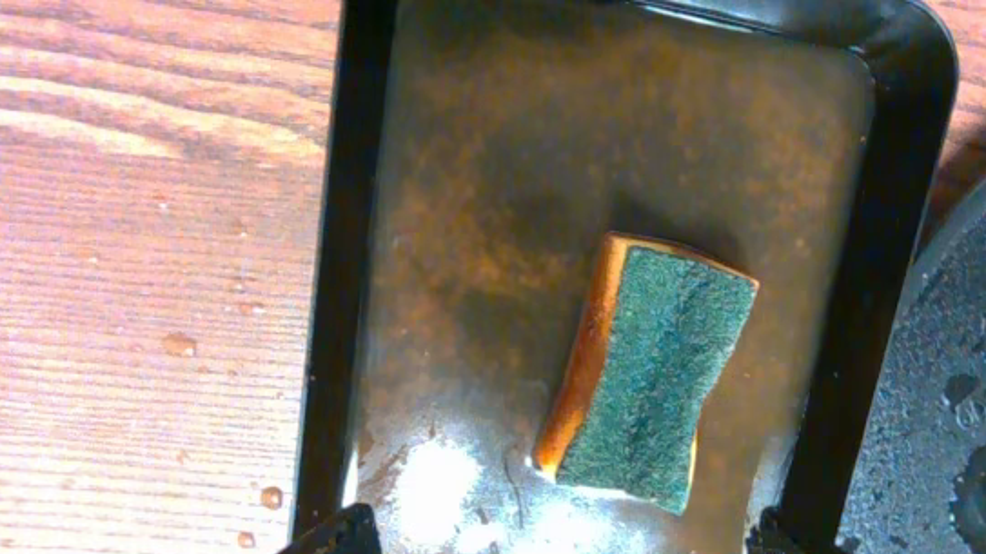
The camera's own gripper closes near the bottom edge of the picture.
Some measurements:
The straight-line distance between the gripper tips and the sponge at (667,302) is 4.5 inches.
